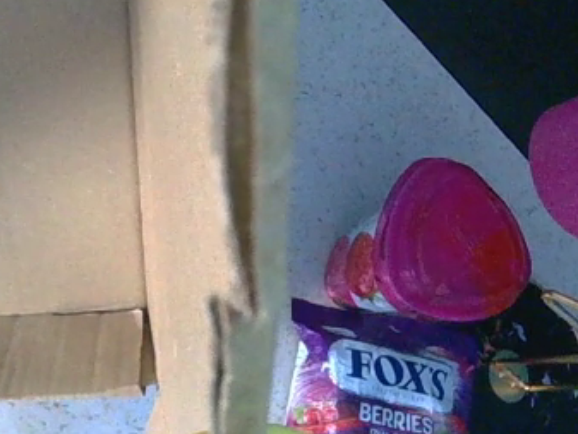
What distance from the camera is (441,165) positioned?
395 mm

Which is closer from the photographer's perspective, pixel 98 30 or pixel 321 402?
pixel 98 30

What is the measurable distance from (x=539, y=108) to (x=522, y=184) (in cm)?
6.5

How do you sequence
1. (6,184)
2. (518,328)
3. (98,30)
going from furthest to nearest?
(518,328)
(6,184)
(98,30)

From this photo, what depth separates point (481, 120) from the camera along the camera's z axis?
0.562 meters

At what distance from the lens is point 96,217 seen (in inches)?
12.21

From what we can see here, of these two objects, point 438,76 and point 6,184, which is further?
point 438,76

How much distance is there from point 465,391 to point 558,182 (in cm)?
16.2

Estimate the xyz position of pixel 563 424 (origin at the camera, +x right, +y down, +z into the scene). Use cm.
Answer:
(19.6, 14.9, 49.7)

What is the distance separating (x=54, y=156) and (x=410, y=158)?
0.304 meters

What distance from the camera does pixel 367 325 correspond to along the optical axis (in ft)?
1.469

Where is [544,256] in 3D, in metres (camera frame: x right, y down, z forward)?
(0.204, 0.032, 0.556)

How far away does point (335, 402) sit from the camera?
15.92 inches

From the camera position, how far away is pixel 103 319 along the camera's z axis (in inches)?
13.31

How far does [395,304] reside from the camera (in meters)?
0.373

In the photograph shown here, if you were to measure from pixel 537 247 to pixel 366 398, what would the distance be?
227 millimetres

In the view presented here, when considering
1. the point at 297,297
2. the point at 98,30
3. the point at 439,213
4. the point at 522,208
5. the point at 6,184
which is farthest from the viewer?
the point at 522,208

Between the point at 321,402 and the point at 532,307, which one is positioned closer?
the point at 321,402

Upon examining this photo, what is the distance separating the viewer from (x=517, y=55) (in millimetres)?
513

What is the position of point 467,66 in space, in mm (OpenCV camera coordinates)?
(141, -120, 546)

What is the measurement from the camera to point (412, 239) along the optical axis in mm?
372

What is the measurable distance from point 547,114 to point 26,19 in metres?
0.277

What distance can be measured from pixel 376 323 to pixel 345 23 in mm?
233
